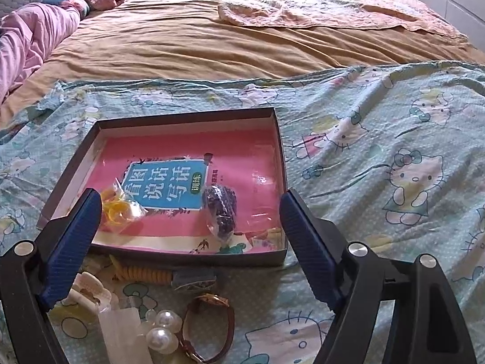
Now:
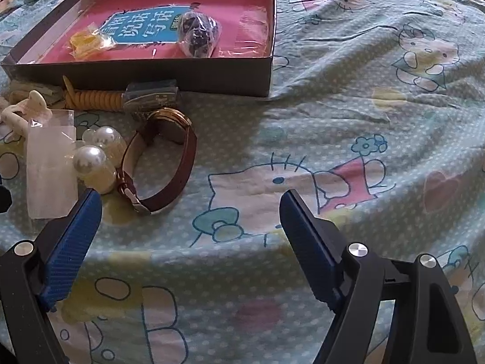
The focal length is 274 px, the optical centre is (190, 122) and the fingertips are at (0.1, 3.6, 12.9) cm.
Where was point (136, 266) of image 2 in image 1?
out of view
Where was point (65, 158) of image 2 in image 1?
[136, 334]
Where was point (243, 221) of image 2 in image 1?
[272, 361]
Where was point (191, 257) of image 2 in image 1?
out of view
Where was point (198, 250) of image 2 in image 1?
out of view
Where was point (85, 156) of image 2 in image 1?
[156, 337]
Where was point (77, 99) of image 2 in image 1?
[125, 274]
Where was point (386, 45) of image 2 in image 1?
[379, 187]
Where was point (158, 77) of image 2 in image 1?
[196, 263]
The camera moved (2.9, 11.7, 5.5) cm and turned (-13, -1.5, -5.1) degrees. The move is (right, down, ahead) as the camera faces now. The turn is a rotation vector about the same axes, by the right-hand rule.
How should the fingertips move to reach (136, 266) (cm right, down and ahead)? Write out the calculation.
Match in image 1: out of view, so can't triangulate
Depth by eye ≈ 12.9 cm
Right of the camera ≈ -2.9 cm
Down from the camera ≈ 7.6 cm
From the fingertips = (right, down, depth) − fingertips = (-2.9, 7.6, 12.9) − (0.1, 3.6, 12.9) = (-3.0, 4.0, 0.0) cm
If I closed now, would that point be between the fingertips? no
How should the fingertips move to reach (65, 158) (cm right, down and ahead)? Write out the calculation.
Match in image 1: (136, 334)
Lens distortion: too large to triangulate
Depth by eye ≈ 17.8 cm
Right of the camera ≈ -8.8 cm
Down from the camera ≈ 2.5 cm
From the fingertips = (right, down, depth) − fingertips = (-8.8, 2.5, 17.8) − (0.1, 3.6, 12.9) = (-8.9, -1.1, 4.9) cm
If I closed now, would that point be between the fingertips? no
